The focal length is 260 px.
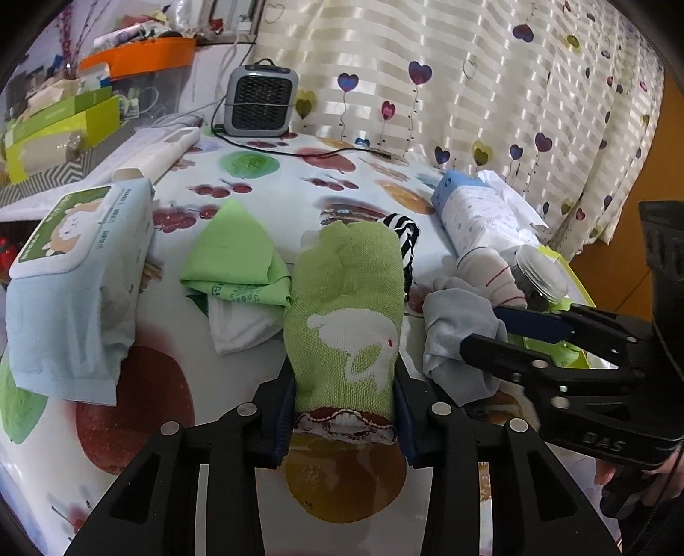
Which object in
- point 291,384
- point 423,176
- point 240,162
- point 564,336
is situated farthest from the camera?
point 423,176

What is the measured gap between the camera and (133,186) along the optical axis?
5.29 inches

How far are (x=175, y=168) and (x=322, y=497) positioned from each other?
1.199 feet

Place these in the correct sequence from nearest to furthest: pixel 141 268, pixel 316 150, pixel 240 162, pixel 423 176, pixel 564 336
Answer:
pixel 564 336 < pixel 141 268 < pixel 240 162 < pixel 316 150 < pixel 423 176

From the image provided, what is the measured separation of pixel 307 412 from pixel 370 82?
63.2cm

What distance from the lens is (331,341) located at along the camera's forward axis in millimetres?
96

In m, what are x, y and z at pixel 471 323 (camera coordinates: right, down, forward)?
(0.080, 0.020, 0.146)

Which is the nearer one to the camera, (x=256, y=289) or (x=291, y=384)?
(x=291, y=384)

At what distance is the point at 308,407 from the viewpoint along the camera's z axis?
0.276 feet

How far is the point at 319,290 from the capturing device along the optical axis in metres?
0.116

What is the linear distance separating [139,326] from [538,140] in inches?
38.76

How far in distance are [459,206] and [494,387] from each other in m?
0.205

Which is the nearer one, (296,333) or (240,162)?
(296,333)

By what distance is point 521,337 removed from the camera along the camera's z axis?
0.535 feet

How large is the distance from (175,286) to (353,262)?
0.125 m

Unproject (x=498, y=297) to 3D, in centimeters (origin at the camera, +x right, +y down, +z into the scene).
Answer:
(12.5, 0.5, 18.3)

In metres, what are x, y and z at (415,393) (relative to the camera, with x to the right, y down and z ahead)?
(0.026, 0.036, 0.086)

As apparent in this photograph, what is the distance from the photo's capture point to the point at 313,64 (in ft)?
1.353

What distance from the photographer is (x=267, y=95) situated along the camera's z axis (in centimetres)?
33.1

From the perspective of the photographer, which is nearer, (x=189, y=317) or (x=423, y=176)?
(x=189, y=317)

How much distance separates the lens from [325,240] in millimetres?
132

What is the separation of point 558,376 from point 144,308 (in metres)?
0.233

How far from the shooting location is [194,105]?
1.588 feet
